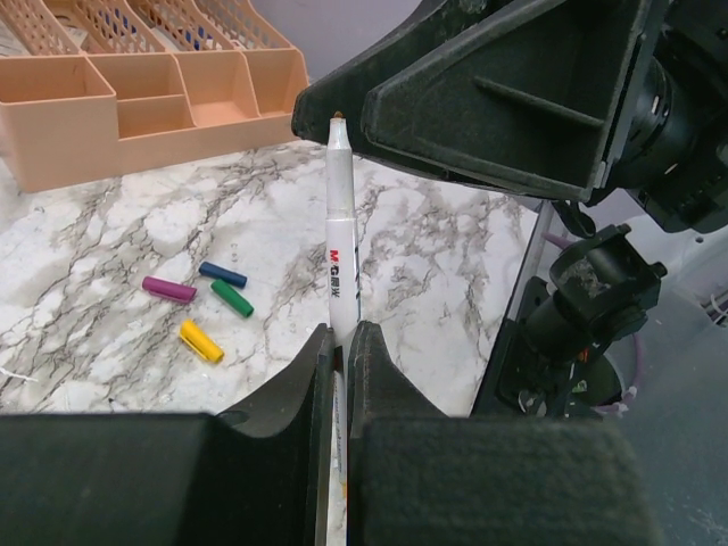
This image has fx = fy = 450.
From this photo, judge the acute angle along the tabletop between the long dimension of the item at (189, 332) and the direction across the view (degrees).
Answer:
34 degrees.
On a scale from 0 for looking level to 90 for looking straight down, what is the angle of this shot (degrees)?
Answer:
44 degrees.
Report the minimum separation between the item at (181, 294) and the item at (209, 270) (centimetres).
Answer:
2.3 cm.
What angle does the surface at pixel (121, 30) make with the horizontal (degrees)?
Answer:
88 degrees.
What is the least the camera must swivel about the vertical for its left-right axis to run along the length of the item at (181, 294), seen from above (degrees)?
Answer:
6 degrees.
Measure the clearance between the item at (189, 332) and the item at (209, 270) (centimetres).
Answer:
5.4 cm.
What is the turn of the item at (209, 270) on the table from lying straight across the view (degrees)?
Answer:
9 degrees.
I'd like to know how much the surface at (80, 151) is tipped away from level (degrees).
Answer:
89 degrees.
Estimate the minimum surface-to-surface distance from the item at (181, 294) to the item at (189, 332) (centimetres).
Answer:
2.3 cm.
